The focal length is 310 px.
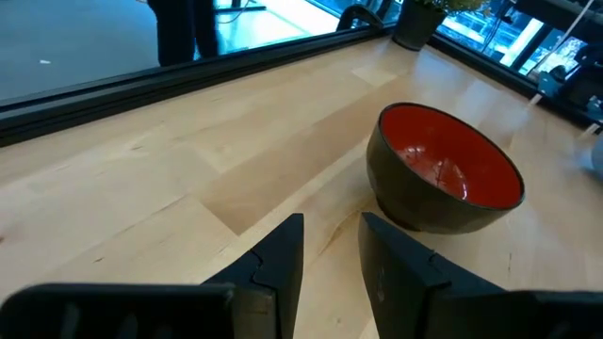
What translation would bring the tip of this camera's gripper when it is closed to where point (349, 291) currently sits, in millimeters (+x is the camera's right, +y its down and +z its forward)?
(19, 59, 91)

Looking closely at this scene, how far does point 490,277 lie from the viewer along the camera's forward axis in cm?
24.4

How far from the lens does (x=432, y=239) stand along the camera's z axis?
0.839 ft

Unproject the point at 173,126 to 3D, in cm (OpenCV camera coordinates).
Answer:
(-11.2, -3.9, 26.0)

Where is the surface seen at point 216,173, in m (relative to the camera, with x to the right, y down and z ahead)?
(-0.069, 0.001, 0.238)

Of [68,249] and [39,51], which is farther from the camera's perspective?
[39,51]

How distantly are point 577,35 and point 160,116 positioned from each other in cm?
114.9

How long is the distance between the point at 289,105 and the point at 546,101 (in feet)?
1.85

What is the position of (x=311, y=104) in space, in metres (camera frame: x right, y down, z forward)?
(0.008, -0.079, 0.353)

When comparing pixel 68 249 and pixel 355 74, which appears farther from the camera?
pixel 355 74

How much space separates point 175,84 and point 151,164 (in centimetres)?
9.6

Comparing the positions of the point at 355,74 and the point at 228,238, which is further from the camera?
the point at 355,74

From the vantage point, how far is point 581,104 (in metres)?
0.58

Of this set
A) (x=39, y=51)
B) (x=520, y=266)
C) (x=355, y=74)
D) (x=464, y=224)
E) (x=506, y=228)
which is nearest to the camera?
(x=464, y=224)

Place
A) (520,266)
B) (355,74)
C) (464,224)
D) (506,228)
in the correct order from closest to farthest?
1. (464,224)
2. (520,266)
3. (506,228)
4. (355,74)

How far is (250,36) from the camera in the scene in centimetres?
241.6

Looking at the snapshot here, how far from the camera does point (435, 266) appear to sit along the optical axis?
0.218 feet

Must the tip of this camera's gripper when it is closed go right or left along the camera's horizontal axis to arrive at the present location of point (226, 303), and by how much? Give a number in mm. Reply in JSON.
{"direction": "left", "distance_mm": 19}

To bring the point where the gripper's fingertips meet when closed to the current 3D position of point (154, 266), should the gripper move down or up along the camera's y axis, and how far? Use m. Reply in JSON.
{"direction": "down", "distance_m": 0.036}

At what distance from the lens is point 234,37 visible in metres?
2.31

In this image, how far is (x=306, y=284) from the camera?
19.6 centimetres

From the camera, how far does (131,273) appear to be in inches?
6.66

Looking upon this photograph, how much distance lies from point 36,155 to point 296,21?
311.2 cm

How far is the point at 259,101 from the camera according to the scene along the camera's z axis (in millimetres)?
326

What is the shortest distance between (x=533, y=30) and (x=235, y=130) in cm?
166.8

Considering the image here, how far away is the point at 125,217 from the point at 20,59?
1831 millimetres

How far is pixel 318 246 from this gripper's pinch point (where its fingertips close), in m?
0.11
